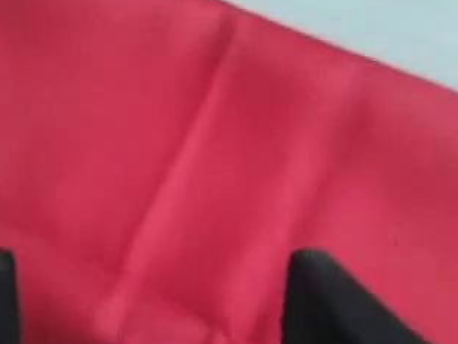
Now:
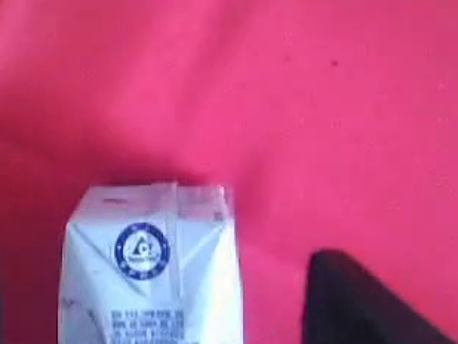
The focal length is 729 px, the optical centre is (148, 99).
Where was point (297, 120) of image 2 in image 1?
hidden
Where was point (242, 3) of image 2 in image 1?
[317, 205]
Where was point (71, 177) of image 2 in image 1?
[196, 324]
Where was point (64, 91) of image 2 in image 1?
[193, 261]
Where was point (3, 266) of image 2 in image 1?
on the gripper
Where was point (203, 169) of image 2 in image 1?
hidden
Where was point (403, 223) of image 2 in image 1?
out of view
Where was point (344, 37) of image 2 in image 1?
[394, 232]
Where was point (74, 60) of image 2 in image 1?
[201, 240]
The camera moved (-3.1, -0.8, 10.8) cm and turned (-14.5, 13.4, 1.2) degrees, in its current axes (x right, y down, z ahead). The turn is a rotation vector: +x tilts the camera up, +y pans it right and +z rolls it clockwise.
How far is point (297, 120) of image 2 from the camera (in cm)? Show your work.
Same point in image 1: hidden, so can't triangulate
Estimated depth ≈ 22.7 cm
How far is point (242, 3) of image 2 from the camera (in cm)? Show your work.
Same point in image 1: (317, 205)
Lens distortion: small
With the camera's turn undone = (317, 205) rotated by (14.5, -13.4, -1.2) degrees = (143, 17)
Parallax in x = 143 - 242 = -99 px
Pixels from centre = 143 - 148 = -5 px
Depth = (focal length * move right - pixels from centre * move ahead) / parallax = (729 * (-3.1) - (-5) * 10.8) / (-99) = (-2259.9 - (-54)) / (-99) = -2205.9 / (-99) = 22.3 cm
